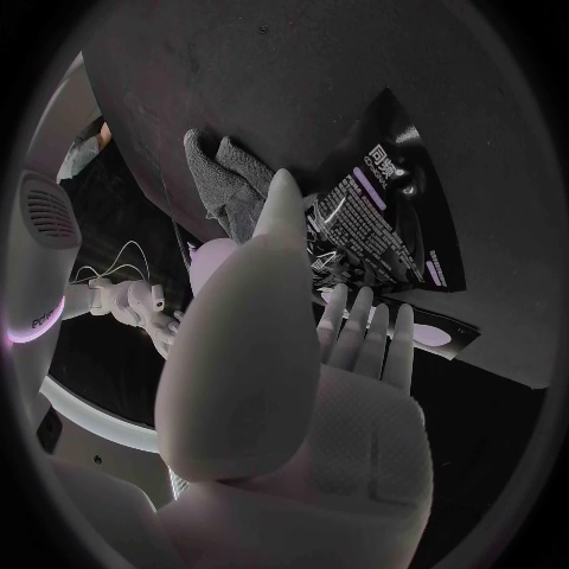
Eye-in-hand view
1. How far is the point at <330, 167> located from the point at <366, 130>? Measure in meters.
Around 0.032 m, point to point.
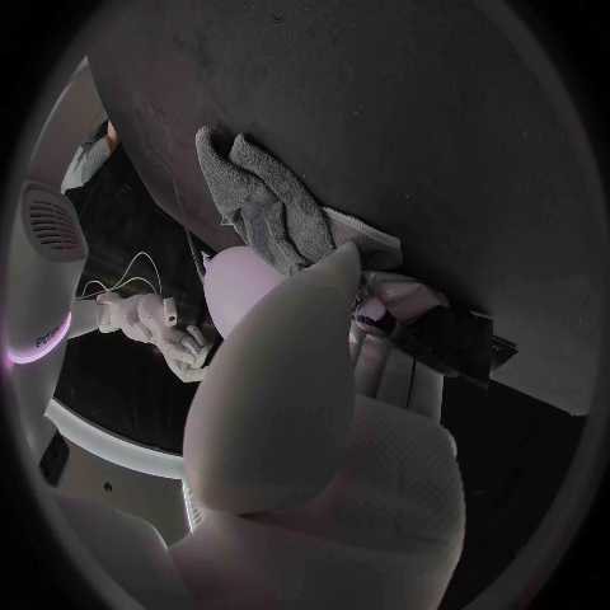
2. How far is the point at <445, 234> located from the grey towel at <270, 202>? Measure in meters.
Around 0.132 m, point to point.
